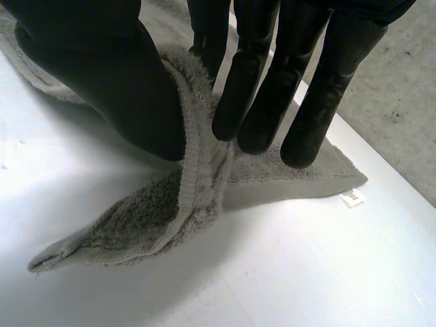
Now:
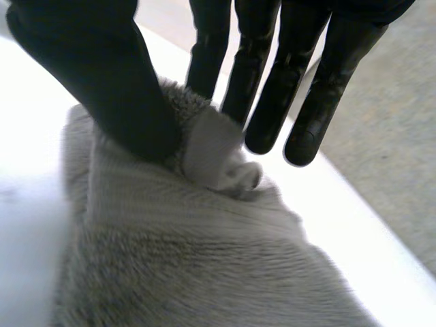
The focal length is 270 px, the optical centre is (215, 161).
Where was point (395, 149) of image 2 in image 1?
out of view
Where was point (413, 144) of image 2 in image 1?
out of view
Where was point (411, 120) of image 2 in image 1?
out of view
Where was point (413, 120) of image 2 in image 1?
out of view
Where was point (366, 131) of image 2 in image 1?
out of view
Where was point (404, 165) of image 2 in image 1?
out of view
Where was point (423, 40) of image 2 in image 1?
out of view
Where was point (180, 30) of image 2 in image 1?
out of view
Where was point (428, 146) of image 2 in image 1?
out of view
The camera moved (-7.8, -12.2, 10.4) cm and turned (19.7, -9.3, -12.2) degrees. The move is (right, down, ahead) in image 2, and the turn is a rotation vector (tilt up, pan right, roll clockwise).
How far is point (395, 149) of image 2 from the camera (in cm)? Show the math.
Match in image 1: out of view, so can't triangulate
Depth: about 60.7 cm
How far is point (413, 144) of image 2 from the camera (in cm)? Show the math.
Match in image 1: out of view, so can't triangulate
Depth: about 58.2 cm
